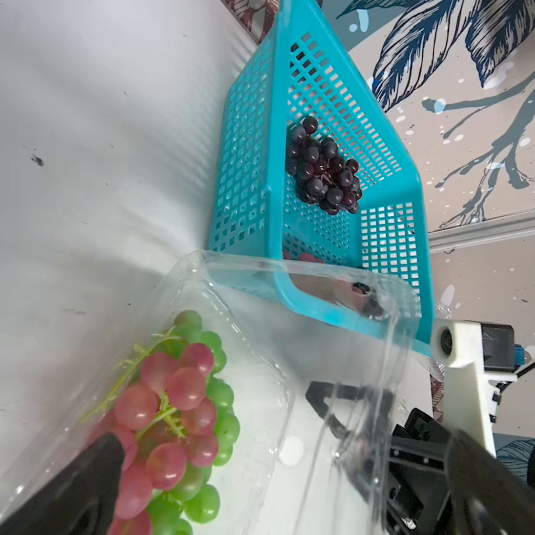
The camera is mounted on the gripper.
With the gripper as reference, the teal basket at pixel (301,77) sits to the right.
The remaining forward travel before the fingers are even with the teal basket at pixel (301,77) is 32cm.
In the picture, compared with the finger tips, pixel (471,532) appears lower.
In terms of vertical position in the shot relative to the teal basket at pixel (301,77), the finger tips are further down.
